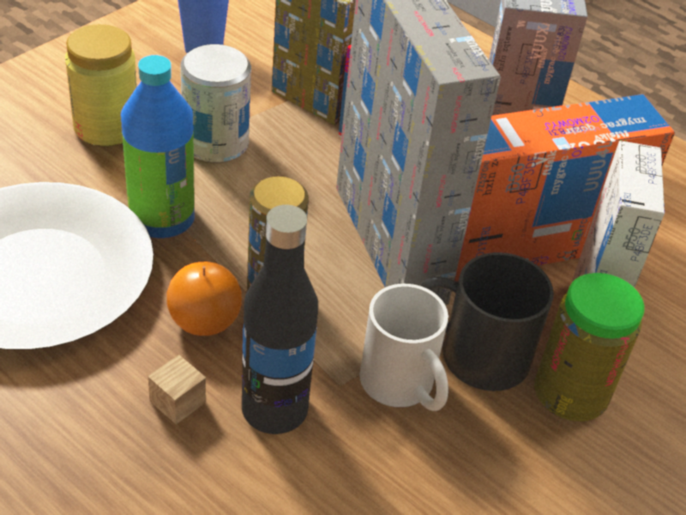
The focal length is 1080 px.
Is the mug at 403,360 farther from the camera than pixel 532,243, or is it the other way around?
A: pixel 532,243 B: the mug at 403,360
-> A
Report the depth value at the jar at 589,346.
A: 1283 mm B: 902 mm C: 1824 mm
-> B
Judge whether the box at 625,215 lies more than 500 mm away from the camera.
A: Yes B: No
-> A
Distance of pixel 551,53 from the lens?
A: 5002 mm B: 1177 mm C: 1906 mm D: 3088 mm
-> B
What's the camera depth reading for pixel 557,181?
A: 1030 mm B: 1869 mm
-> A
